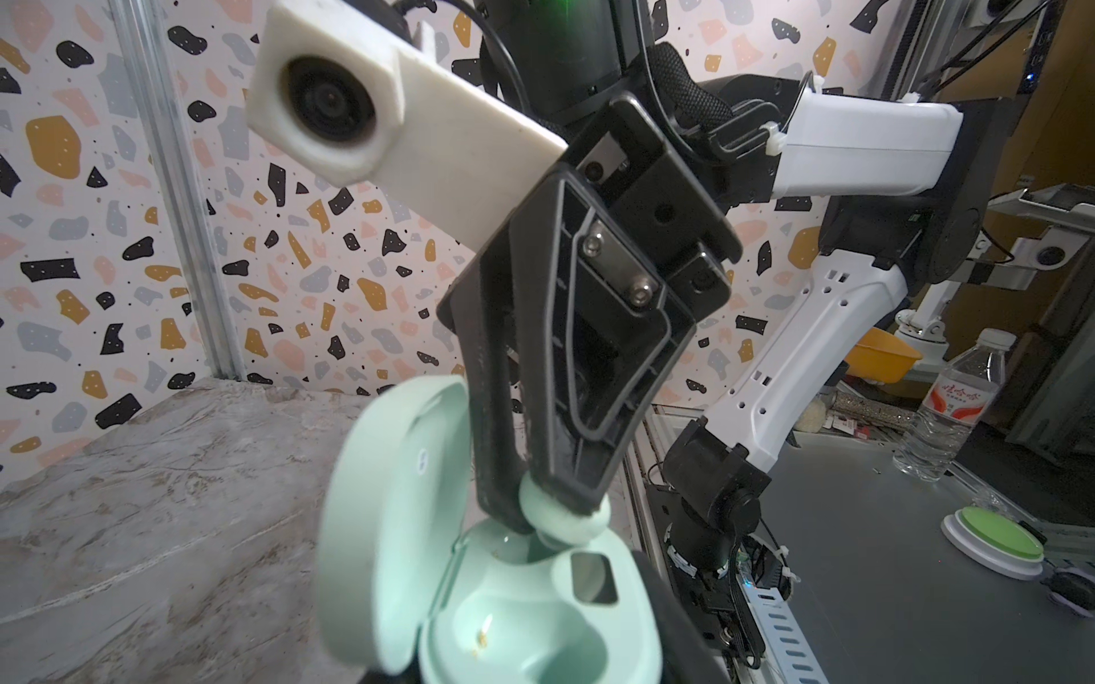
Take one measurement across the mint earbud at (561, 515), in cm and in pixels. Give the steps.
Physical size ≈ 1.9 cm
Edges: (519, 503), (606, 528)
Apparent size = √((606 − 519)² + (528 − 503)²) = 91 px
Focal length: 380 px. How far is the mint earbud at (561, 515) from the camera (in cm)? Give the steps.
Distance from the camera = focal length × physical size / apparent size = 380 × 1.9 / 91 = 7.9 cm
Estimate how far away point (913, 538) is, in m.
0.504
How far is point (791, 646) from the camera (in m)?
0.361
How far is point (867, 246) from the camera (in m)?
0.331
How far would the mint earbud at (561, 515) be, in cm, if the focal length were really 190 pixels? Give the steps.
Distance from the camera = focal length × physical size / apparent size = 190 × 1.9 / 91 = 4.0 cm
